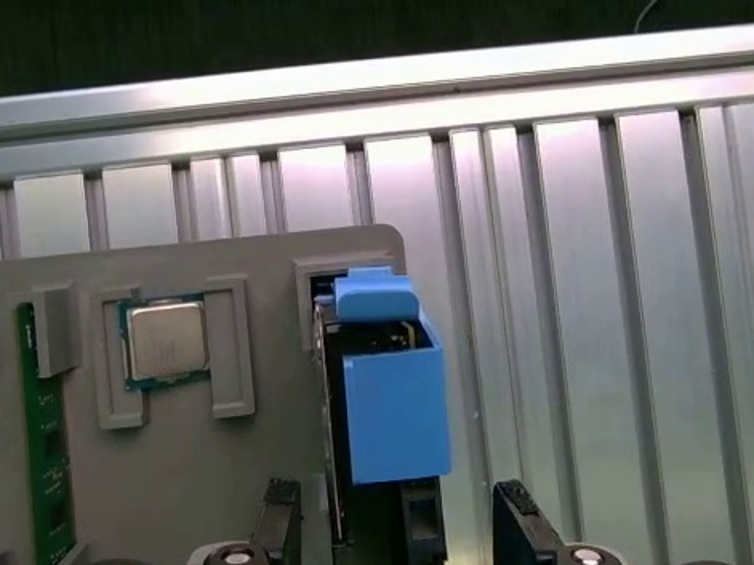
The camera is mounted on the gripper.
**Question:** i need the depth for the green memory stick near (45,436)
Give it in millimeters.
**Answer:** 255 millimeters

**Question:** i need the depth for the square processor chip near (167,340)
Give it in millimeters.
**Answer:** 266 millimeters

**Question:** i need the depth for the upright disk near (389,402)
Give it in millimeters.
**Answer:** 128 millimeters

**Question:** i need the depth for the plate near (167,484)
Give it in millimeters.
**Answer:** 273 millimeters

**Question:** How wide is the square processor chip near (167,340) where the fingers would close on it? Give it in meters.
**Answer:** 0.032 meters

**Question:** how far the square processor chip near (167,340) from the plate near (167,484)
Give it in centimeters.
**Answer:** 6.4 centimeters

